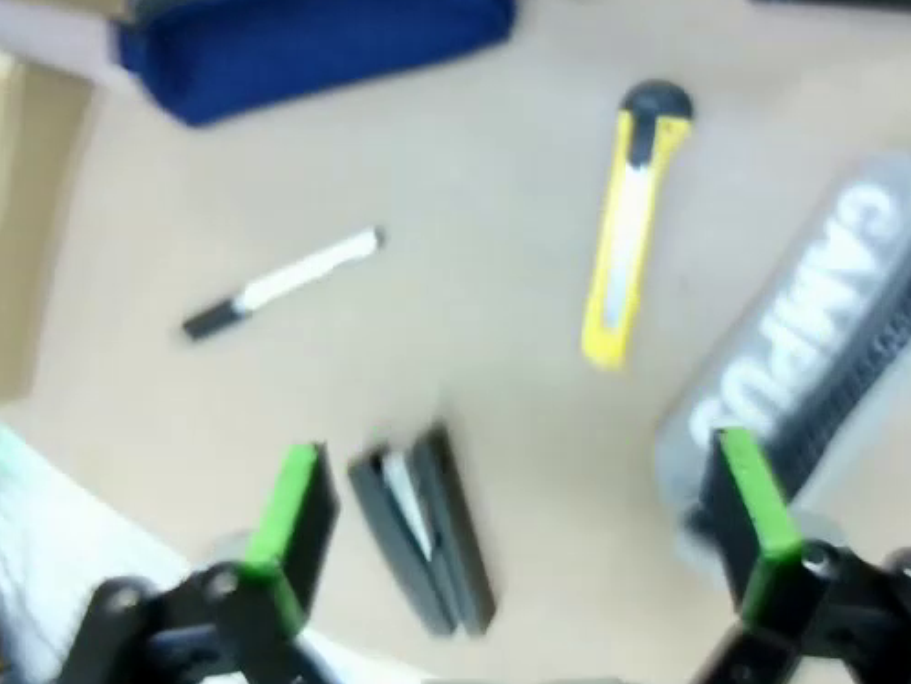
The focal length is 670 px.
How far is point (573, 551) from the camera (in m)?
0.348
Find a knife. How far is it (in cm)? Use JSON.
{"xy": [632, 247], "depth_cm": 33.2}
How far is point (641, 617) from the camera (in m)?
0.343
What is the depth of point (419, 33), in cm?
31.2
